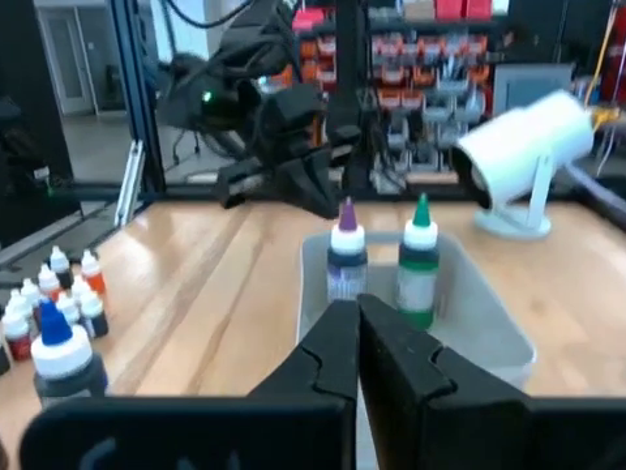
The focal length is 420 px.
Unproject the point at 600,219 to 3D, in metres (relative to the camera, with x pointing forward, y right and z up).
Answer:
(0.624, 0.430, 0.022)

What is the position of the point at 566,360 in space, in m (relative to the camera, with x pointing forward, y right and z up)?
(0.346, 0.210, -0.104)

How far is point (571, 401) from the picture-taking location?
1.38 inches

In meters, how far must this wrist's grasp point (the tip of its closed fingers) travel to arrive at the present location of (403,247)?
0.25

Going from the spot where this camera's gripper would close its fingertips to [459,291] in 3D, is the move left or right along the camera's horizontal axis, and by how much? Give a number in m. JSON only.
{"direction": "right", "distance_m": 0.110}

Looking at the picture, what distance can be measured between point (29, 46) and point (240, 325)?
110.14 inches

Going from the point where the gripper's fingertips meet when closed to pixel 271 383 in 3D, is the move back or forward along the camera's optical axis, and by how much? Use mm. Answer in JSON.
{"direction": "back", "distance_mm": 47}

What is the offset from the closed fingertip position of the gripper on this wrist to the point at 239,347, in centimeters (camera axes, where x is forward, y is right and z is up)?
(26.6, -7.7, -8.1)

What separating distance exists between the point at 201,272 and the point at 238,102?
0.662ft

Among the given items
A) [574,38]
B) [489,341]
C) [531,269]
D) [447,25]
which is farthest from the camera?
[574,38]

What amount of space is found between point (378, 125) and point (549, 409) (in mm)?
686

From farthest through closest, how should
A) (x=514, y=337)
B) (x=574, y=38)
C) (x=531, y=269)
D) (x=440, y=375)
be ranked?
(x=574, y=38) → (x=531, y=269) → (x=514, y=337) → (x=440, y=375)

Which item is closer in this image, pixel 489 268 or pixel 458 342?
pixel 458 342

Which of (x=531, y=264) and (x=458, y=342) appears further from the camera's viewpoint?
(x=531, y=264)

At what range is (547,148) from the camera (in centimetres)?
52.4

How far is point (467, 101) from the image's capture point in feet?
6.97

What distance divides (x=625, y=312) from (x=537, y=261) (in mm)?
116

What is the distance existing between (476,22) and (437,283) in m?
2.06

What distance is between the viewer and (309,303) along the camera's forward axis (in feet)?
1.32

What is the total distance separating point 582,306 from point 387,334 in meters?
0.43

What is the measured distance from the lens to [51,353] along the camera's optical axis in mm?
224

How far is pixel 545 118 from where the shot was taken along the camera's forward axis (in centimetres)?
52.9

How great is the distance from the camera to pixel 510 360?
0.856 feet

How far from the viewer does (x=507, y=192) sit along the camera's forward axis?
547 mm

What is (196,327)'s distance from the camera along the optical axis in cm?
40.6

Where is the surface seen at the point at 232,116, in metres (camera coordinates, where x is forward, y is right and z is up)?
(0.459, -0.087, 0.128)

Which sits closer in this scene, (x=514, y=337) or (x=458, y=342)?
(x=514, y=337)
